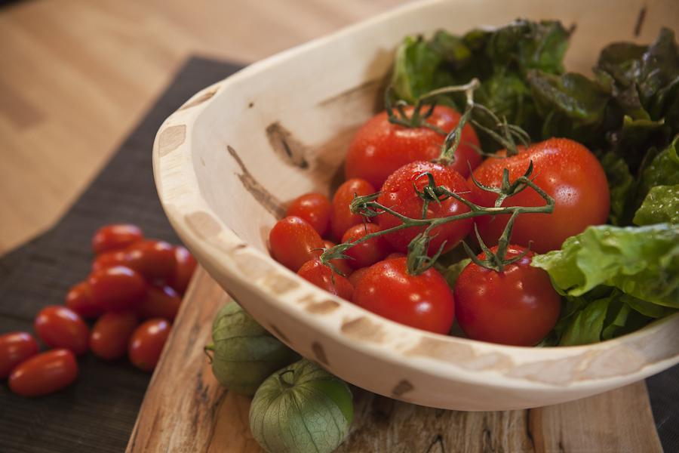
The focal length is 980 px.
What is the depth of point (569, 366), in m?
0.388
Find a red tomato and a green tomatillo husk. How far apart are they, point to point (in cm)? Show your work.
Red tomato: at (407, 146), depth: about 51.2 cm
Green tomatillo husk: at (244, 350), depth: about 48.0 cm
Difference in the image plane: about 13.1 cm
Depth difference = 51.2 - 48.0 = 3.2 cm
Distance = sqrt(difference in the image plane^2 + depth difference^2) = sqrt(13.1^2 + 3.2^2) = 13.5 cm
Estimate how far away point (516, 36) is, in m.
0.559
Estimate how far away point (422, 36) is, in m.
0.583
